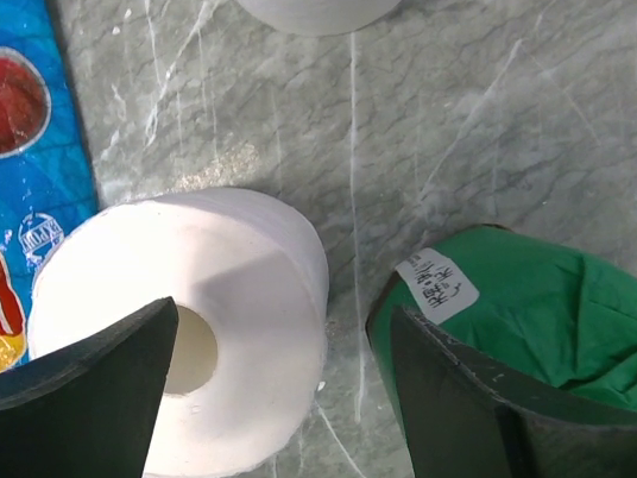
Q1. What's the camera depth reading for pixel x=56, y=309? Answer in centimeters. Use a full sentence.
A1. From the lens, pixel x=56, y=309 is about 16.3 cm away.

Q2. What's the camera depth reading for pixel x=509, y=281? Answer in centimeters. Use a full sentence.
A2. From the lens, pixel x=509, y=281 is about 15.5 cm away.

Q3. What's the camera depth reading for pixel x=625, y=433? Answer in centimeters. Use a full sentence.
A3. From the lens, pixel x=625, y=433 is about 4.4 cm away.

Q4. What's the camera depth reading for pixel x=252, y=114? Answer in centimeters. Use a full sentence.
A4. From the lens, pixel x=252, y=114 is about 25.0 cm away.

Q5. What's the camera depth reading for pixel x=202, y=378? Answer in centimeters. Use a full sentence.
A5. From the lens, pixel x=202, y=378 is about 16.7 cm away.

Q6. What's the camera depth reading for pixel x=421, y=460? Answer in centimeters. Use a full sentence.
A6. From the lens, pixel x=421, y=460 is about 10.9 cm away.

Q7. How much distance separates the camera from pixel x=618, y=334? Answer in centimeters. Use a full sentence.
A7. Pixel x=618, y=334 is at a depth of 14.7 cm.

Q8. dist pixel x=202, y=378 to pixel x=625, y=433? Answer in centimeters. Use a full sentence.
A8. Between pixel x=202, y=378 and pixel x=625, y=433, the distance is 14.6 cm.

